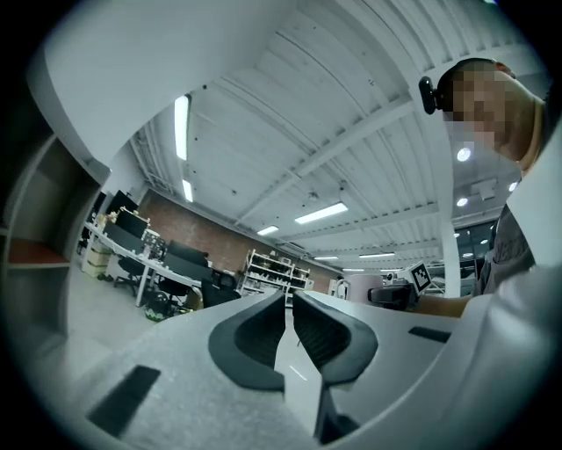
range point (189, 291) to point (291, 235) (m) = 3.65
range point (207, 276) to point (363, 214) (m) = 3.40
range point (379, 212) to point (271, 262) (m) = 3.81
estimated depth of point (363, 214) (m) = 2.76
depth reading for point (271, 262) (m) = 4.81
